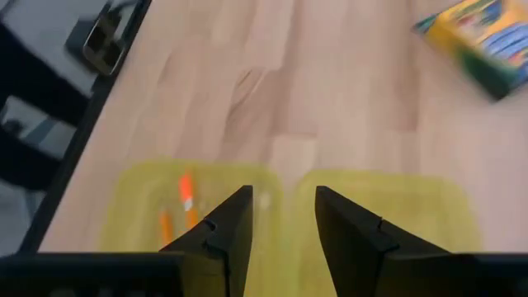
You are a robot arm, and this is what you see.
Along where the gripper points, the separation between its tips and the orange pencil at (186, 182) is 13 cm.
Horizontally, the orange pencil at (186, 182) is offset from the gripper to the left.
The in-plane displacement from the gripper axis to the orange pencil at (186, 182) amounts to 8 cm to the left and 6 cm down.
